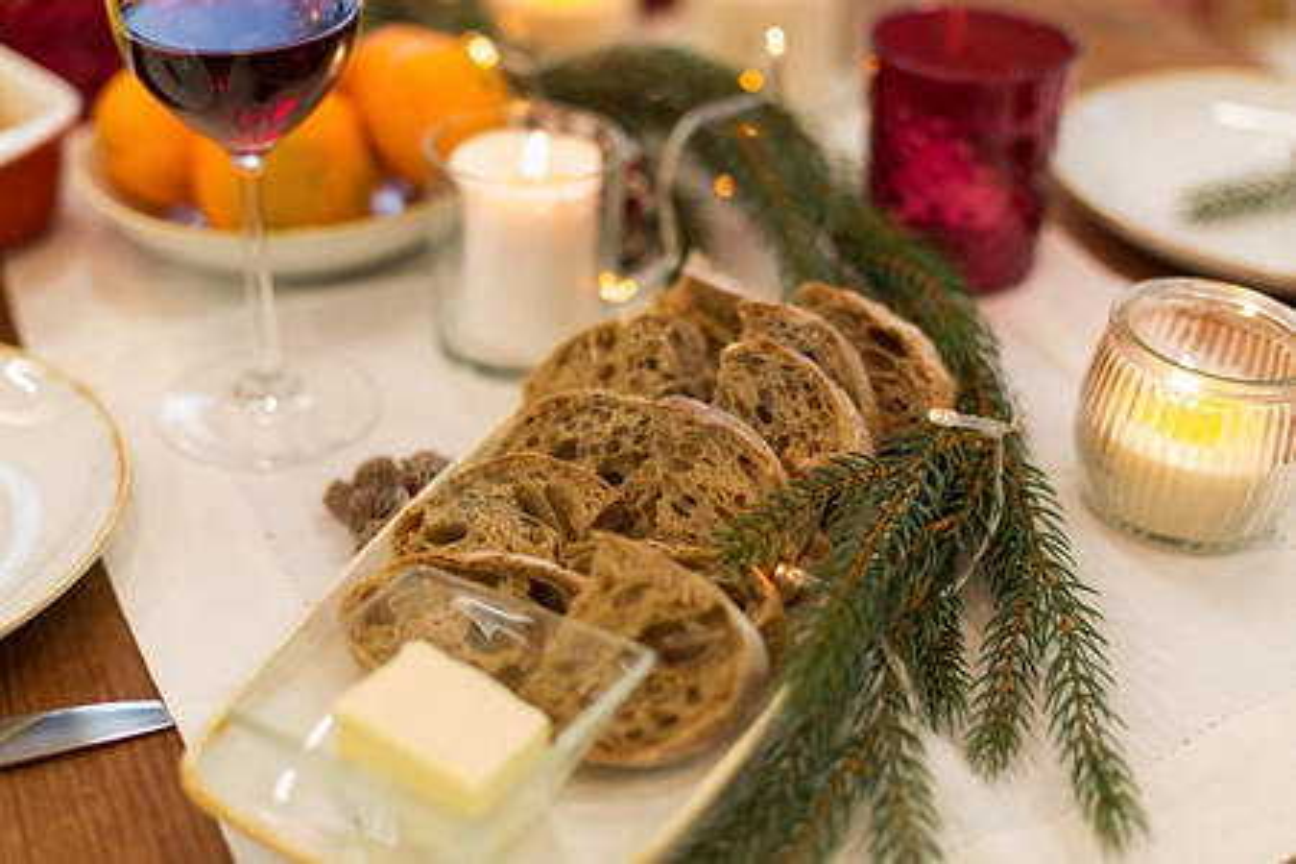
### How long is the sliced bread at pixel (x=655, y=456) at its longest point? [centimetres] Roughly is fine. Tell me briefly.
About 11 cm, I think.

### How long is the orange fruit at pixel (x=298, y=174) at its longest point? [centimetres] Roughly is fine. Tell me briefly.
About 9 cm, I think.

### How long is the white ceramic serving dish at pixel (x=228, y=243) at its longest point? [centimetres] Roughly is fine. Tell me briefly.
About 17 cm, I think.

